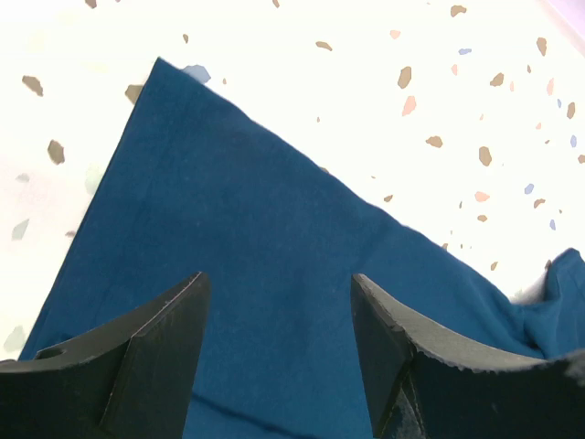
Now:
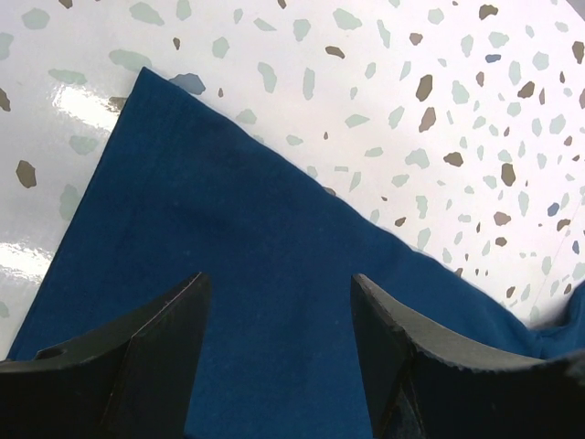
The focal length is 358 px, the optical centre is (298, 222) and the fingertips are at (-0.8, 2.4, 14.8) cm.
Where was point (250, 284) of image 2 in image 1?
[254, 254]
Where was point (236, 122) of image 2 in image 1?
[239, 106]
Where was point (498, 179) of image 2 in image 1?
[476, 160]
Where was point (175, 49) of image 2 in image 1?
[184, 43]
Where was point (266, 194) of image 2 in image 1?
[266, 171]
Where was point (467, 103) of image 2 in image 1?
[444, 91]
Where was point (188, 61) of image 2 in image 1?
[196, 54]
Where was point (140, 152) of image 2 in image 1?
[154, 133]
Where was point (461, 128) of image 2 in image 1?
[439, 114]
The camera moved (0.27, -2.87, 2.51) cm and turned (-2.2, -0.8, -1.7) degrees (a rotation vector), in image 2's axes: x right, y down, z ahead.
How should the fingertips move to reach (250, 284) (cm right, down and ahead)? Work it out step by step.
Match in image 1: (254, 254)
Lens distortion: small
Without the rotation = (254, 254) rotated by (2.2, 0.8, 1.7) degrees = (258, 239)
Disparity in y = 239 − 284 = -45 px
Pixels from centre = 239 − 222 = 17 px
Depth = (focal length × move down − pixels from centre × move ahead) ÷ disparity = (358 × (-2.87) − 17 × 2.51) ÷ (-45) = (-1027.46 − 42.67) ÷ (-45) = -1070.13 ÷ (-45) = 23.8 cm
Right of the camera = (x − centre x) × depth ÷ focal length = (250 − 298) × 23.8 ÷ 358 = -3.2 cm
Down from the camera = (y − centre y) × depth ÷ focal length = (284 − 222) × 23.8 ÷ 358 = 4.1 cm
From the fingertips = (right, down, depth) − fingertips = (-3.2, 4.1, 23.8) − (-0.8, 2.4, 14.8) = (-2.4, 1.7, 9.0) cm
If I closed now, would that point be between the fingertips? no
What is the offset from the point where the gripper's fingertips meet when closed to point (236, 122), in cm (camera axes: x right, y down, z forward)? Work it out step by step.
Match in image 1: (239, 106)
Lens distortion: small
Without the rotation = (239, 106) rotated by (2.2, 0.8, 1.7) degrees = (247, 89)
Disparity in y = 89 − 122 = -33 px
Pixels from centre = 89 − 222 = -133 px
Depth = (focal length × move down − pixels from centre × move ahead) ÷ disparity = (358 × (-2.87) − (-133) × 2.51) ÷ (-33) = (-1027.46 − (-333.83)) ÷ (-33) = -693.63 ÷ (-33) = 21.0 cm
Right of the camera = (x − centre x) × depth ÷ focal length = (236 − 298) × 21.0 ÷ 358 = -3.6 cm
Down from the camera = (y − centre y) × depth ÷ focal length = (122 − 222) × 21.0 ÷ 358 = -5.9 cm
From the fingertips = (right, down, depth) − fingertips = (-3.6, -5.9, 21.0) − (-0.8, 2.4, 14.8) = (-2.8, -8.3, 6.2) cm
If I closed now, would that point be between the fingertips? no
